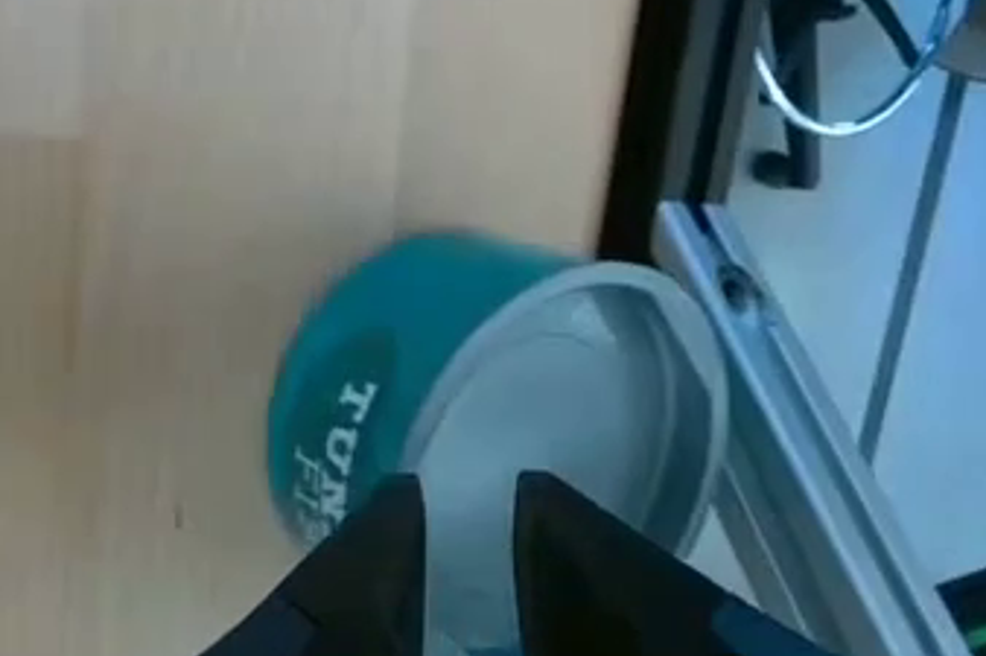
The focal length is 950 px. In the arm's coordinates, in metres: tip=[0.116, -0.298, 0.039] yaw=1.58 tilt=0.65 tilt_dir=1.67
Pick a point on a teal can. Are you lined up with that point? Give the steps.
Teal can: pixel (494, 462)
Spot straight below the gripper: (327, 443)
Offset right in the picture ≈ 0.024 m
Offset up in the picture ≈ -0.006 m
Picture right, in the arm's axes = (cos(yaw), sin(yaw)) = (cos(1.58), sin(1.58)) = (-0.009, 1.000)
Picture up, in the arm's axes = (-sin(yaw), cos(yaw)) = (-1.000, -0.009)
Move = offset right · picture right + offset up · picture up = 0.024 · (-0.009, 1.000) + (-0.006) · (-1.000, -0.009) = (0.006, 0.024) m
New position = tip + move = (0.116, -0.298) + (0.006, 0.024) = (0.122, -0.274) m
Length of the move = √(0.006² + 0.024²) = 0.025 m
Lined up (within 0.02 m)? 0.025 ≥ 0.02, so no
